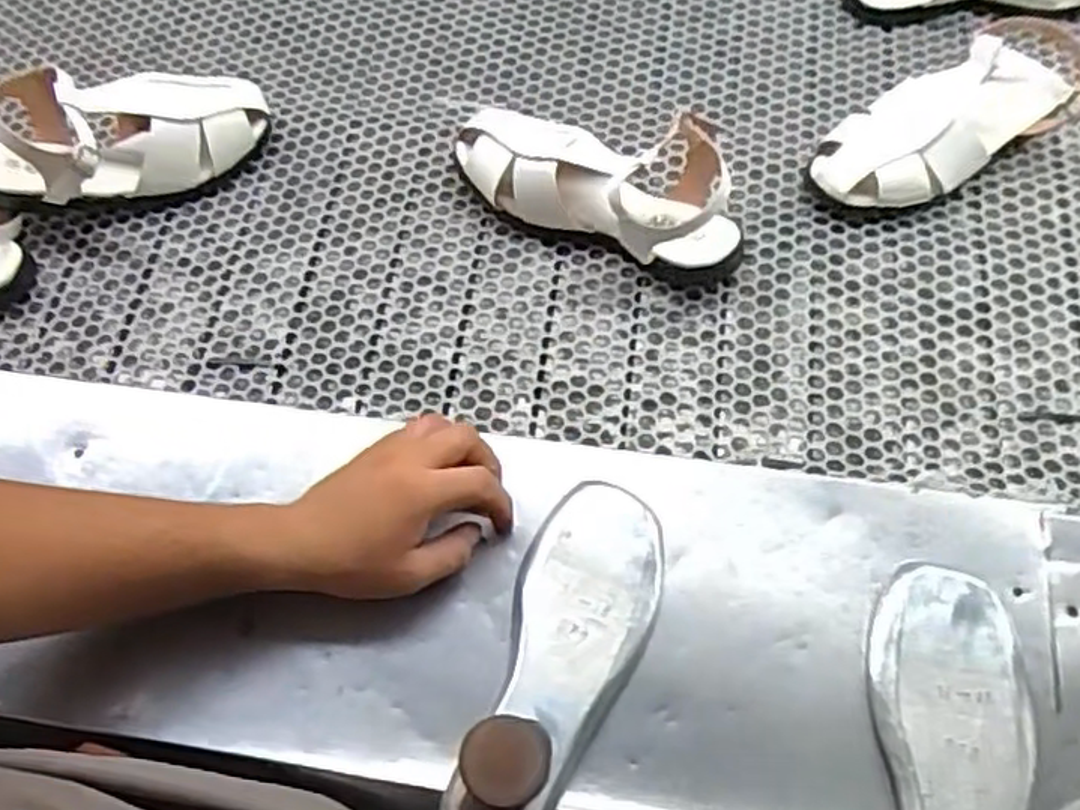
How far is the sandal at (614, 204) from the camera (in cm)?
75.1
